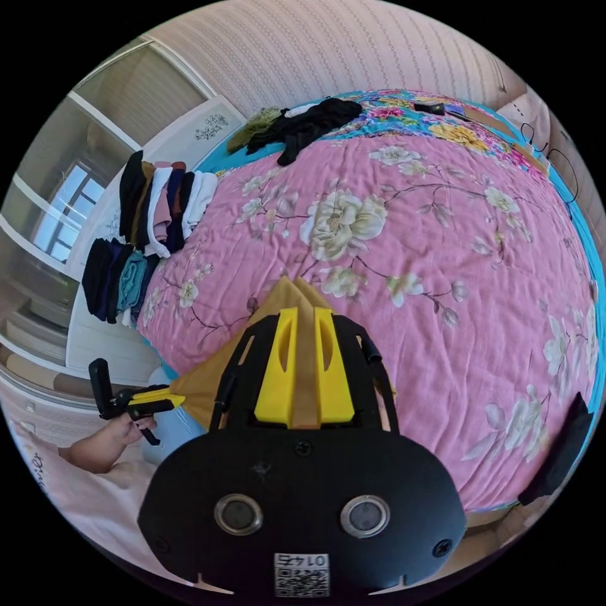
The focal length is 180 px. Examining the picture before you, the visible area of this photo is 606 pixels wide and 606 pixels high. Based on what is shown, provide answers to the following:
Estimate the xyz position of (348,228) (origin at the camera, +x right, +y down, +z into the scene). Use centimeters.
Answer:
(8.7, -15.4, 30.8)

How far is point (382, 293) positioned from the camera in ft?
0.79

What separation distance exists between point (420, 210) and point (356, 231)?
135 millimetres

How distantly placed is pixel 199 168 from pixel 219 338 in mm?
1455

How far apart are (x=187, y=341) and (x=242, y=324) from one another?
188mm

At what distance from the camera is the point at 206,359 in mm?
339

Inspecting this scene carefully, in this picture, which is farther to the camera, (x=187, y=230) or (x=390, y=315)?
(x=187, y=230)

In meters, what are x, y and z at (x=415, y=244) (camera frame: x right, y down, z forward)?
(0.186, -0.107, 0.246)

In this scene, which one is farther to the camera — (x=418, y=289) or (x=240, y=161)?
(x=240, y=161)

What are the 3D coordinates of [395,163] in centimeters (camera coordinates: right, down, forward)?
(22.2, -35.0, 30.1)

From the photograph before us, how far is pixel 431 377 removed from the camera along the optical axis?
0.601 feet

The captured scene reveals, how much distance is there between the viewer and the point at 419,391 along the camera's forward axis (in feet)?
0.61

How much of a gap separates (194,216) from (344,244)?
1.986ft

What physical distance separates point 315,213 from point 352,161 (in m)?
0.20

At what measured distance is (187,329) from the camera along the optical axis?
1.294 feet

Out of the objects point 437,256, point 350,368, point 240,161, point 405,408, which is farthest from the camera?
point 240,161

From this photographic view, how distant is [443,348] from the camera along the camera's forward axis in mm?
187

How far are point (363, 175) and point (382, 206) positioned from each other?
4.73 inches

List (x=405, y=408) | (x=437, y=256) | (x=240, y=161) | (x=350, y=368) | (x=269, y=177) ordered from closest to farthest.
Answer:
1. (x=350, y=368)
2. (x=405, y=408)
3. (x=437, y=256)
4. (x=269, y=177)
5. (x=240, y=161)

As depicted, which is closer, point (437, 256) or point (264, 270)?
point (437, 256)

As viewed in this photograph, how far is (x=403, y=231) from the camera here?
261 mm

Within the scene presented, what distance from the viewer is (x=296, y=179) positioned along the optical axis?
417mm

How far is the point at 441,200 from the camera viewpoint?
9.41 inches
